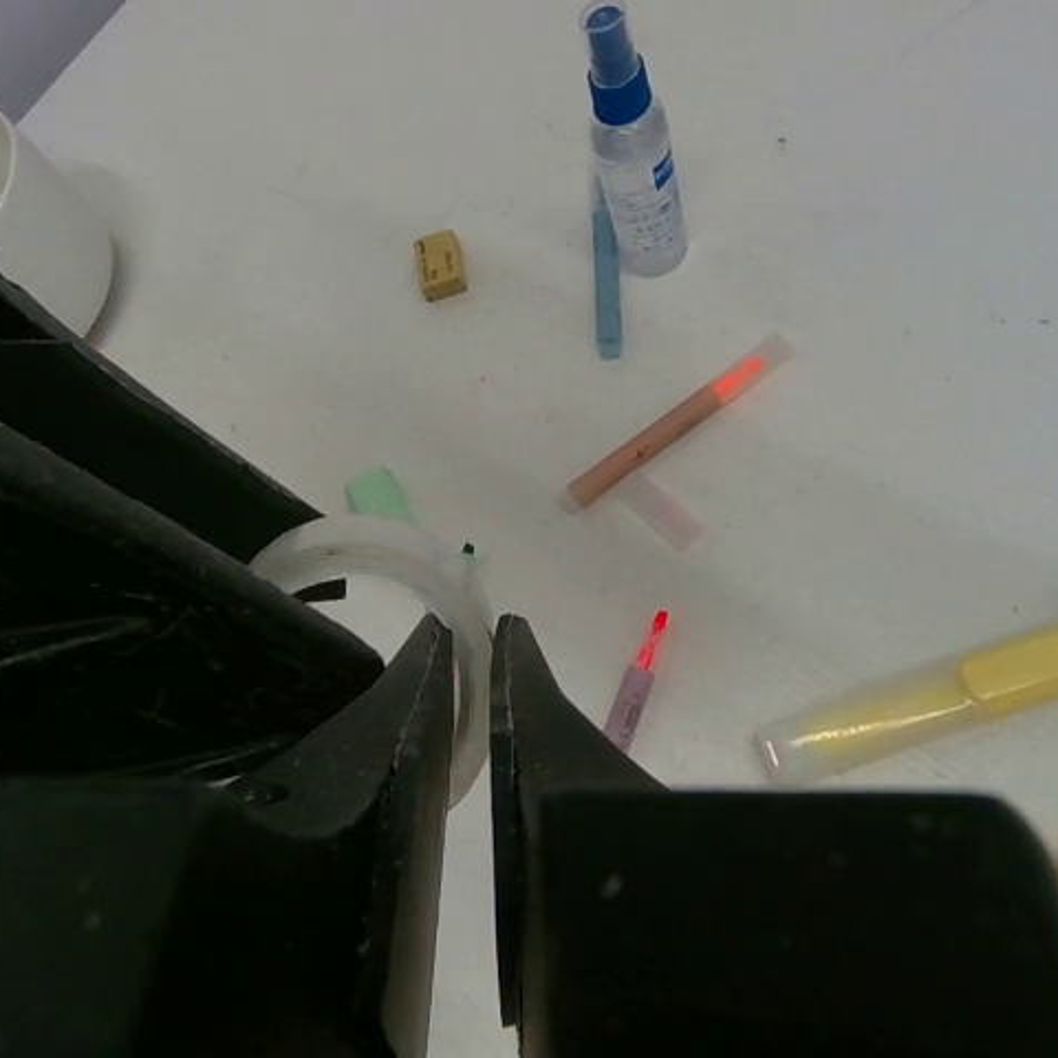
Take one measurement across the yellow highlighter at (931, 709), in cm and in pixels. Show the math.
Actual size ~ 2.4 cm
Endpoints: (920, 672), (940, 735)
Size in pixels = sqrt((940 - 920)**2 + (735 - 672)**2) = 66 px
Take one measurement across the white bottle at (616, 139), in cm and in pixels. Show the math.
Actual size ~ 3.1 cm
Endpoints: (590, 144), (666, 130)
Size in pixels = sqrt((666 - 590)**2 + (144 - 130)**2) = 77 px
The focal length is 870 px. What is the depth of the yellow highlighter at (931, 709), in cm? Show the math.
Depth = focal length * actual size / size in pixels = 870 * 2.4 / 66 = 31.6 cm
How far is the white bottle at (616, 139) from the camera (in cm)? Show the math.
Depth = focal length * actual size / size in pixels = 870 * 3.1 / 77 = 35.0 cm
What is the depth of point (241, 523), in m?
0.16
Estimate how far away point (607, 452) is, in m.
0.39
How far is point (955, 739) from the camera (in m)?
0.31
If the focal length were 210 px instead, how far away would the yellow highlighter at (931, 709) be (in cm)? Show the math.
Depth = focal length * actual size / size in pixels = 210 * 2.4 / 66 = 7.6 cm
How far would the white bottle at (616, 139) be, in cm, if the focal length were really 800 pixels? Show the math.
Depth = focal length * actual size / size in pixels = 800 * 3.1 / 77 = 32.2 cm
